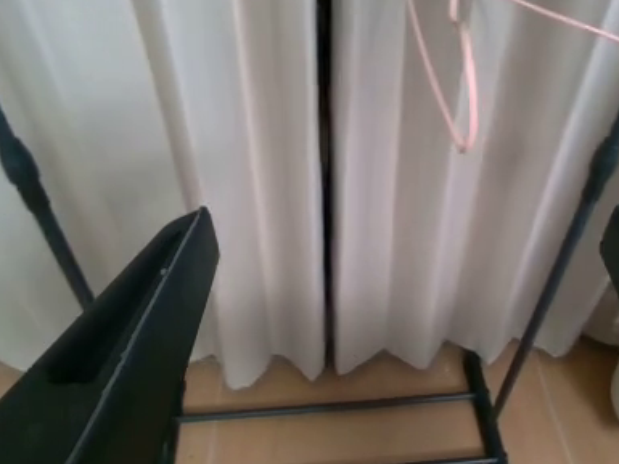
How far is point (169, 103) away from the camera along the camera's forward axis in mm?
828

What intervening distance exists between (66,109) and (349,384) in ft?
2.96

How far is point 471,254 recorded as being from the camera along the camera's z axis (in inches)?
45.06

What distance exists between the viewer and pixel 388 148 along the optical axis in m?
0.92

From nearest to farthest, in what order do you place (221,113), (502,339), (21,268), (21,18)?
(21,18) → (221,113) → (21,268) → (502,339)

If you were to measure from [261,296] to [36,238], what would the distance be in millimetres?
454

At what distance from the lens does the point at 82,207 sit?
1.03 meters

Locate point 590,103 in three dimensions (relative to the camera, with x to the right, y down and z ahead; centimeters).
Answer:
(45.0, -20.8, 80.5)

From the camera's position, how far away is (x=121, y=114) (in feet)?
2.85

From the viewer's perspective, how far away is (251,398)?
1346mm

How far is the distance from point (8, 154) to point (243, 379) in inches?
33.30

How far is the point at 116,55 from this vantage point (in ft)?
2.63

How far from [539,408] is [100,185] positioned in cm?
112.4

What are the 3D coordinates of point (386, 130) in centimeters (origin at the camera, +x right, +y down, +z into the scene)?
(13.1, -17.3, 89.5)

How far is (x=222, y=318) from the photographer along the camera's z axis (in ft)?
3.78

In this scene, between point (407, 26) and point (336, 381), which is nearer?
point (407, 26)

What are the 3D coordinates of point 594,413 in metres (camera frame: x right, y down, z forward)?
(0.722, 0.464, 1.255)

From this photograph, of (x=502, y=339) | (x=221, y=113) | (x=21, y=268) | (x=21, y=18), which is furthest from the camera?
(x=502, y=339)

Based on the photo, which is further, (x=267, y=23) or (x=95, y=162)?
(x=95, y=162)

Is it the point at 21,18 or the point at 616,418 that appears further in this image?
the point at 616,418

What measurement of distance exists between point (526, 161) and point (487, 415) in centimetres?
66.1

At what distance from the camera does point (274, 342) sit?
1.35 meters

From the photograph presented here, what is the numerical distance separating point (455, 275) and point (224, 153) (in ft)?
1.91
